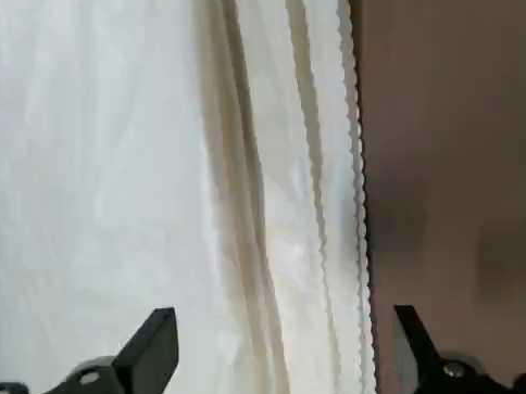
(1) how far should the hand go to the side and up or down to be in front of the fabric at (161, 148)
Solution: Left by 7.2 centimeters, up by 5.6 centimeters.
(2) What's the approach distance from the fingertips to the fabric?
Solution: Approx. 7.5 centimeters.
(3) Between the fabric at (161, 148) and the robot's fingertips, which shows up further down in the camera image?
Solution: The robot's fingertips.
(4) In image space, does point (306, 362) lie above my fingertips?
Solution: No.
